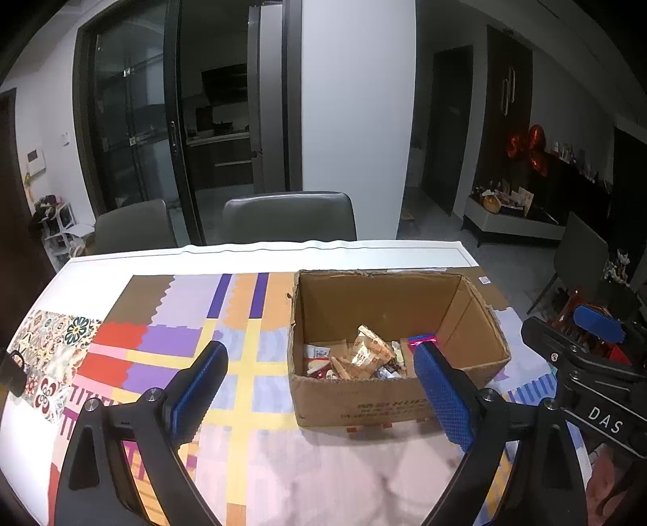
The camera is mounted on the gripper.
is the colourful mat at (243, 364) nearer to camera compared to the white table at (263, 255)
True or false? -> true
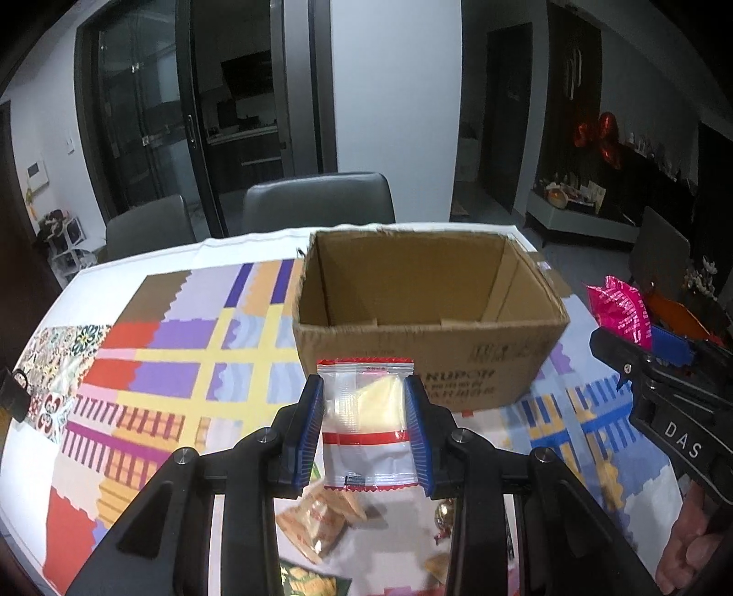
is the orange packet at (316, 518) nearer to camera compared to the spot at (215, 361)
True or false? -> true
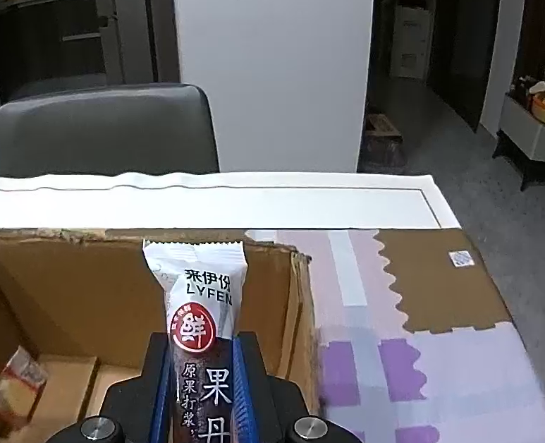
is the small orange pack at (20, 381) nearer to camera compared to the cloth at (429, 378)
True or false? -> true
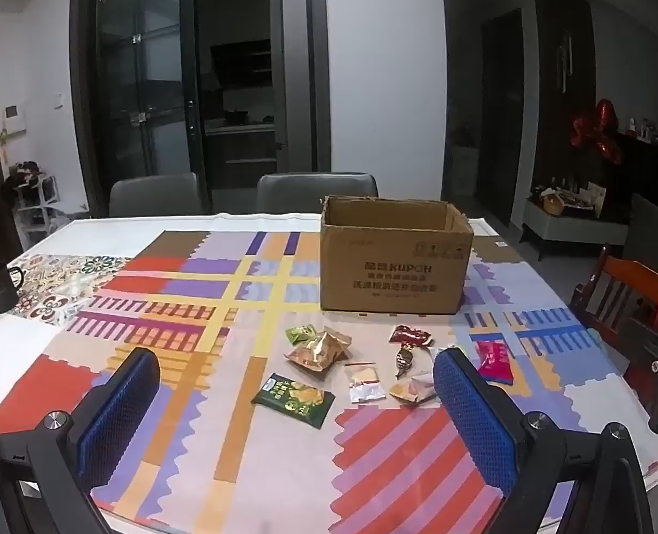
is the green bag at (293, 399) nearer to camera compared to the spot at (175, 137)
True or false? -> true
